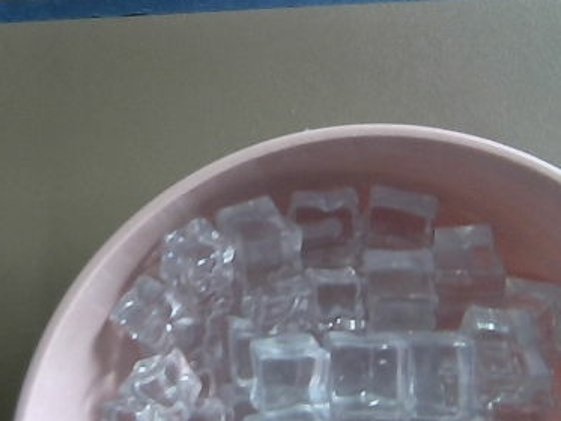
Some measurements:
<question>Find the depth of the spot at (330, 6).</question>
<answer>Somewhere near 289 millimetres.</answer>
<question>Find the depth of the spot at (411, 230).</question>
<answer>Somewhere near 247 millimetres.</answer>
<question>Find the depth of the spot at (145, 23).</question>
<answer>Somewhere near 282 millimetres.</answer>
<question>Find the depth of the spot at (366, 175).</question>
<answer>Somewhere near 235 millimetres.</answer>
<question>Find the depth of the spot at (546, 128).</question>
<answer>Somewhere near 300 millimetres.</answer>
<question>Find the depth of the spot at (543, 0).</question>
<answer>Somewhere near 298 millimetres.</answer>
